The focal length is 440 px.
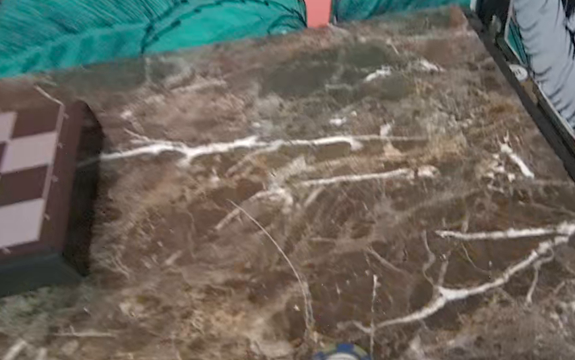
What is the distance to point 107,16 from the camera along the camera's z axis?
0.499 m

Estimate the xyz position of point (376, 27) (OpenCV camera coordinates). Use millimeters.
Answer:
(97, -145, 472)

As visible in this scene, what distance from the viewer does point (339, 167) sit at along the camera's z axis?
0.353 m

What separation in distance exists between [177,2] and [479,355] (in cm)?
41.5

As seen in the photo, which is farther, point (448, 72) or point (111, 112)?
point (111, 112)

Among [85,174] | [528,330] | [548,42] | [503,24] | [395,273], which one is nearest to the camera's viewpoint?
[528,330]

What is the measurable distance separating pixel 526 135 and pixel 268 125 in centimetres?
21.7

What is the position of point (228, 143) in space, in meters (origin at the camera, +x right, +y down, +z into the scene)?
(-0.041, -0.025, 0.392)

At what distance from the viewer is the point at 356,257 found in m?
0.295

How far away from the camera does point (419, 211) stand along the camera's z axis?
0.310 metres

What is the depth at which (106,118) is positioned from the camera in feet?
1.428

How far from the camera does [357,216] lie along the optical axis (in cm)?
31.8

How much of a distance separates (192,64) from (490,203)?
30.5 centimetres

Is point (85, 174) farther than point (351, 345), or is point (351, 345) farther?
point (85, 174)

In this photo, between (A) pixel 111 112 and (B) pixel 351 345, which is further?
(A) pixel 111 112

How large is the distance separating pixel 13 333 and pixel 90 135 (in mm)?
144

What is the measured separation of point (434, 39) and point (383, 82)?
0.276 feet

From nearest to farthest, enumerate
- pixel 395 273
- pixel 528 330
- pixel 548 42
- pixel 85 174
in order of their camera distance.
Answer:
pixel 528 330 → pixel 395 273 → pixel 85 174 → pixel 548 42

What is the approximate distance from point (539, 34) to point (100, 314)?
44.0 centimetres

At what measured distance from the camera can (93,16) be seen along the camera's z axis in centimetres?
50.0

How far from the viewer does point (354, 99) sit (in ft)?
1.323

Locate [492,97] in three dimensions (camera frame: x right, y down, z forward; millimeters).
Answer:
(185, -71, 378)

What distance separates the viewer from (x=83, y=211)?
350 mm
